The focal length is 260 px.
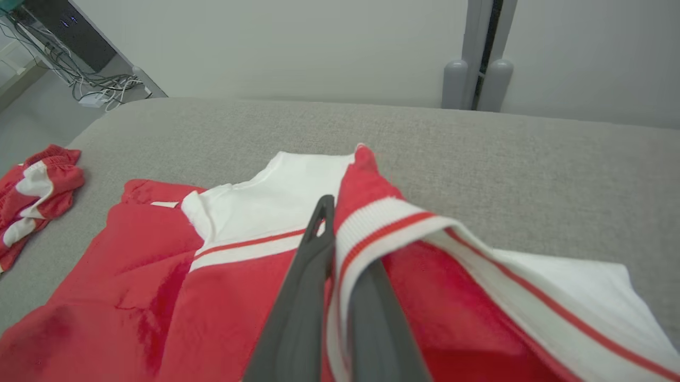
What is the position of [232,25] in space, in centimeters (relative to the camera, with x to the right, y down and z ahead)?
(-23.1, -35.6, 56.1)

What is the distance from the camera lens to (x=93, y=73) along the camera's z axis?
1510 mm

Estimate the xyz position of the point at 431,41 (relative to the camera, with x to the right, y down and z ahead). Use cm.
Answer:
(16.1, -25.5, 44.8)

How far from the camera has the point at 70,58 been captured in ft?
4.633

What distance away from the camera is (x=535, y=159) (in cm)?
21.8

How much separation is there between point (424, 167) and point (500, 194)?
63 mm

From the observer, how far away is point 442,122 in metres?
0.267

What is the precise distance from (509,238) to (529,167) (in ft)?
0.242

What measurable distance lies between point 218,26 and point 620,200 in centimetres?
72.5

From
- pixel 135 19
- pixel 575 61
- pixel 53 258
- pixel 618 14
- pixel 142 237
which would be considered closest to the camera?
pixel 142 237

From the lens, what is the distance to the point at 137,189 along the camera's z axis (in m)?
0.272

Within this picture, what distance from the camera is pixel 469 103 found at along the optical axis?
0.523m

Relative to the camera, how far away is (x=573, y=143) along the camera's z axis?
0.727 ft

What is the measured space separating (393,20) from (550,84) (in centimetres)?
29.0

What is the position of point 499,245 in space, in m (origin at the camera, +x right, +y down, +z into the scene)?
(0.112, 0.041, 0.179)

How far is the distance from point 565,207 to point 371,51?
0.433 metres

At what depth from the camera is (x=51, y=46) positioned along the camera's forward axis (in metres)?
1.373

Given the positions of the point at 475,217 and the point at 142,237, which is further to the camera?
the point at 142,237

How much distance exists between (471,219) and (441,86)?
0.405 m

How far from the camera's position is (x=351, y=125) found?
29.1cm

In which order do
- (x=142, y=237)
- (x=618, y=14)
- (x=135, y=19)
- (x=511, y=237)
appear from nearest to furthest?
(x=511, y=237) → (x=142, y=237) → (x=618, y=14) → (x=135, y=19)

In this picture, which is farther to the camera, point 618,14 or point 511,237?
point 618,14
